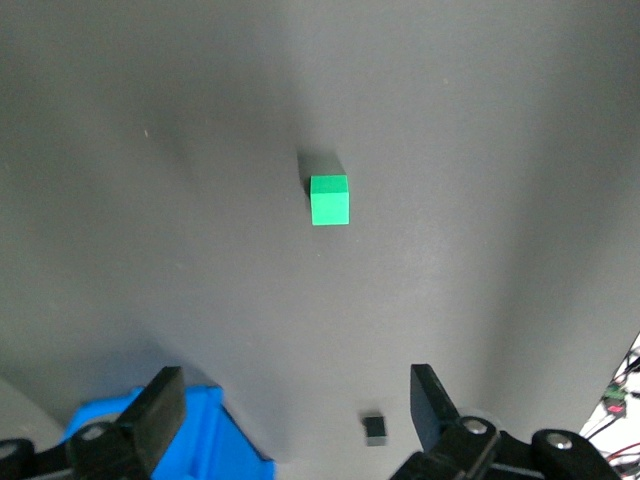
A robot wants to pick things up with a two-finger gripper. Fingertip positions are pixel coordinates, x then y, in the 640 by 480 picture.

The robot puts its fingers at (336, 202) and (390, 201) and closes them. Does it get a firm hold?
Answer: No

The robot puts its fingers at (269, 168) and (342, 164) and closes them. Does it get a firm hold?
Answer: No

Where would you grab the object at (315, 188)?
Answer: [[302, 196], [357, 193]]

